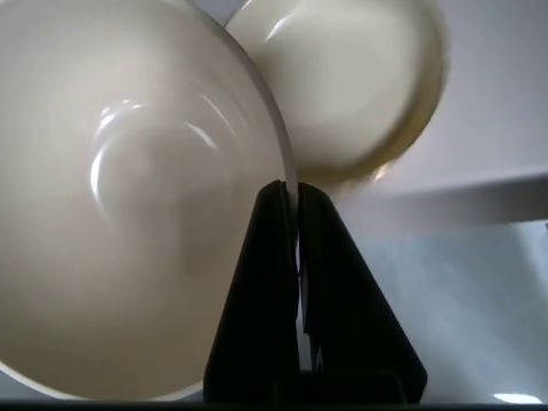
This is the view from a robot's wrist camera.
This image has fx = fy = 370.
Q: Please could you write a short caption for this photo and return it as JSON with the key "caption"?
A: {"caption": "A black gripper at the rim of a large cream bowl, with a smaller dish nearby"}
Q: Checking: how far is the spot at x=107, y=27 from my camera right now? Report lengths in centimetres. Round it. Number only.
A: 16
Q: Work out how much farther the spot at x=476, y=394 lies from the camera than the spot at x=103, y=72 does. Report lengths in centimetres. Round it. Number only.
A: 36
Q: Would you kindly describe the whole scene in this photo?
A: A black two-fingered gripper reaches in from the bottom and is positioned at the rim of a large, glossy cream-coloured bowl on the left. A smaller cream-coloured dish sits at the top on a pale surface. The lower right shows a greyish area beyond the edge of that surface.
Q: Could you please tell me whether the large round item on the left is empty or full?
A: It looks empty.
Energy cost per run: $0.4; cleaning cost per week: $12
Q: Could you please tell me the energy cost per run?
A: $0.4
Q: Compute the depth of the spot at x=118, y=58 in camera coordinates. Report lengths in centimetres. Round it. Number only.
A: 17
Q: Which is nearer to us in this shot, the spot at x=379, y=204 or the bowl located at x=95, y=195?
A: bowl located at x=95, y=195
